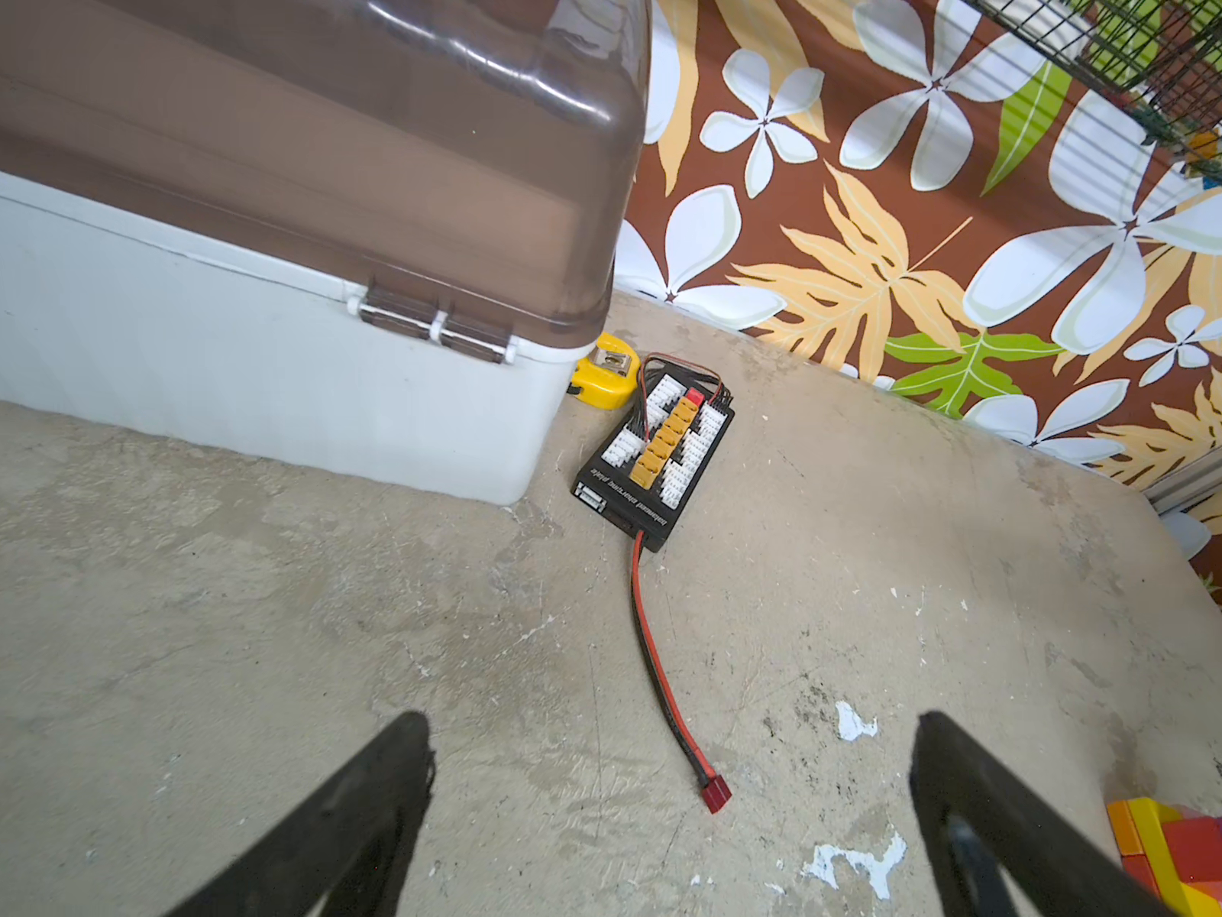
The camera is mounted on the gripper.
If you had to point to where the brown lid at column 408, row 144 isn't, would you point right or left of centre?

Right

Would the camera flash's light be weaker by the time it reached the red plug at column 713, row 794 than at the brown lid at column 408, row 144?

Yes

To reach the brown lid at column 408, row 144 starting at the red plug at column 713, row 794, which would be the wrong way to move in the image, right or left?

Right

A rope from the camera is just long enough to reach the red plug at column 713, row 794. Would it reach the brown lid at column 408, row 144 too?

Yes

